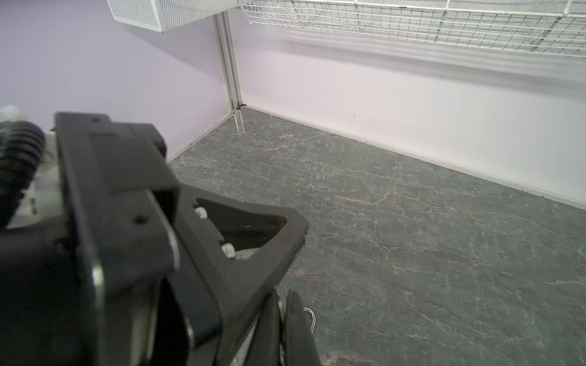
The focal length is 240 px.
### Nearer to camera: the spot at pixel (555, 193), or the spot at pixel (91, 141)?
The spot at pixel (91, 141)

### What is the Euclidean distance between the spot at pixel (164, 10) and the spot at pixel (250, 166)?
Approx. 32.5 cm

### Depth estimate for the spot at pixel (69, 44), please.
Approx. 40.1 cm

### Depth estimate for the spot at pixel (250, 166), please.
Approx. 58.1 cm

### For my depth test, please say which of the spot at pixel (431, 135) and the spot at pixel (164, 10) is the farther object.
The spot at pixel (431, 135)

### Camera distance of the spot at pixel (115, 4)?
Approx. 40.0 cm

